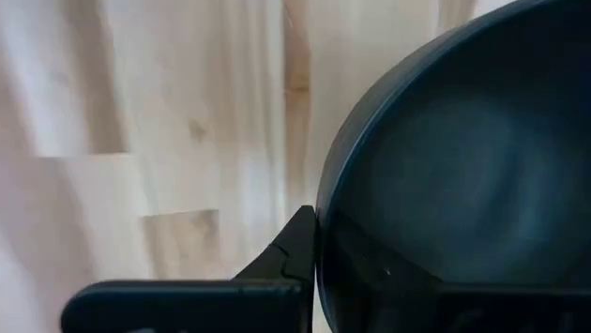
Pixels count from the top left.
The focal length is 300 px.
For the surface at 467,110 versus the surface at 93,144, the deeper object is the surface at 93,144.
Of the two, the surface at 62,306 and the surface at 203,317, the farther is the surface at 62,306.
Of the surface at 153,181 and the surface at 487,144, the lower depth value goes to the surface at 487,144.
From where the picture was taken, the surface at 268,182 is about 0.192 m away.
